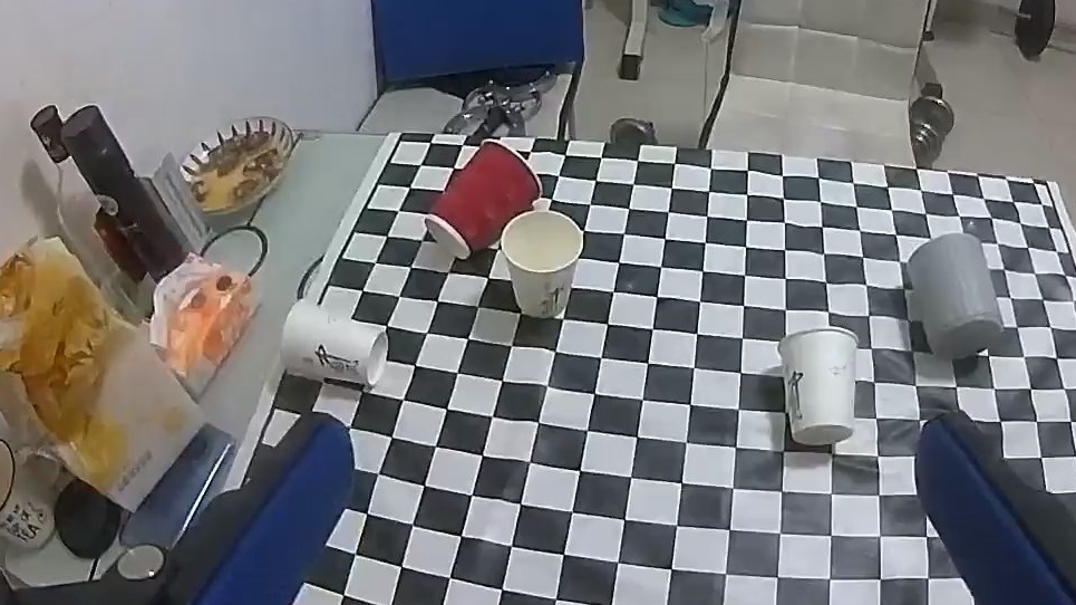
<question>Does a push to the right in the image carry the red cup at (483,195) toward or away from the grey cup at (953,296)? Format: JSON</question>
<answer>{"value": "toward"}</answer>
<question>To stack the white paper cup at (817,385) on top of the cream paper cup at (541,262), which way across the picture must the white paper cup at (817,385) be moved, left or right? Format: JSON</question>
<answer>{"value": "left"}</answer>
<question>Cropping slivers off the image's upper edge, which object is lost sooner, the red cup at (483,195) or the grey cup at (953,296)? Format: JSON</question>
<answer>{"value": "the red cup"}</answer>
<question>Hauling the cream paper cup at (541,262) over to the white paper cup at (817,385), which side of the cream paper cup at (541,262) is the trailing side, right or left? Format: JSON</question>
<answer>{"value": "left"}</answer>
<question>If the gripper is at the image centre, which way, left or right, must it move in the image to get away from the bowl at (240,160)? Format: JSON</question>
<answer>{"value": "right"}</answer>
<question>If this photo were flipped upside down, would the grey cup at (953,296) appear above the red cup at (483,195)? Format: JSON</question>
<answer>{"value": "yes"}</answer>
